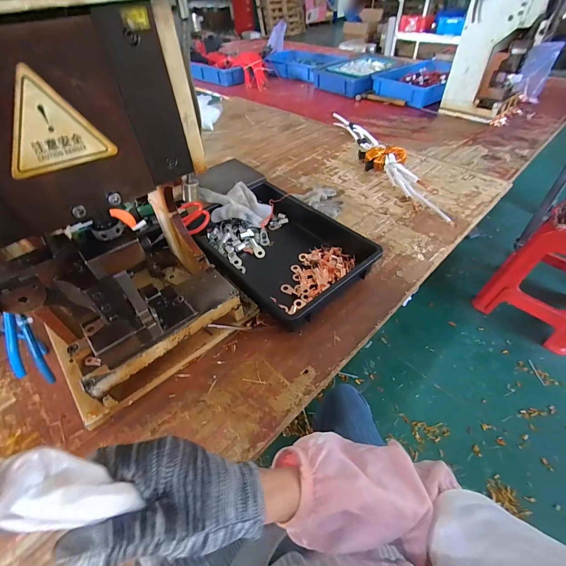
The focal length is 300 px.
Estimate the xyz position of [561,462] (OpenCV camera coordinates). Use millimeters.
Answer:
(947, 608, 1018)

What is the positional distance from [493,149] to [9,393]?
4.562 ft

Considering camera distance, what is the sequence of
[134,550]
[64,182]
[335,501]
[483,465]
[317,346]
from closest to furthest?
[134,550] < [335,501] < [64,182] < [317,346] < [483,465]

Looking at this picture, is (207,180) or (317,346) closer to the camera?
(317,346)

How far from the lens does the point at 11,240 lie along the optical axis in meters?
0.25

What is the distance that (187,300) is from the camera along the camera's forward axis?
47.5 cm

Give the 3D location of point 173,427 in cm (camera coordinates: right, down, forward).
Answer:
(-15.6, 20.7, 42.7)

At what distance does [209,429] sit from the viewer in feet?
1.39

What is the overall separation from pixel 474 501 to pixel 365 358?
3.544 ft

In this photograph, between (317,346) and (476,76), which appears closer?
(317,346)

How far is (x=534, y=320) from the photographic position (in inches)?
51.84

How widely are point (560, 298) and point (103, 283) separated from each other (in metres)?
2.04

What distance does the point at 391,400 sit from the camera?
117.6cm

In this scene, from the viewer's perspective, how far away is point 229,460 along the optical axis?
0.40m

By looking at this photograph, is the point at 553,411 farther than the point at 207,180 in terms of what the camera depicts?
Yes

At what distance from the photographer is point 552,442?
1062 millimetres

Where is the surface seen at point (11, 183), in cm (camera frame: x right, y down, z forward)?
(-21.2, -7.8, 23.4)

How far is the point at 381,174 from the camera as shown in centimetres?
88.6

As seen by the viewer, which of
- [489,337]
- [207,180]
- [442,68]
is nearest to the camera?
[207,180]

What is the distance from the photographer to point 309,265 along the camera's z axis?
62.5 centimetres

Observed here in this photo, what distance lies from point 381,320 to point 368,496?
347mm

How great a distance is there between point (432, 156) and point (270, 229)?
62.7 cm

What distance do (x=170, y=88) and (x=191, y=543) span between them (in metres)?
0.35
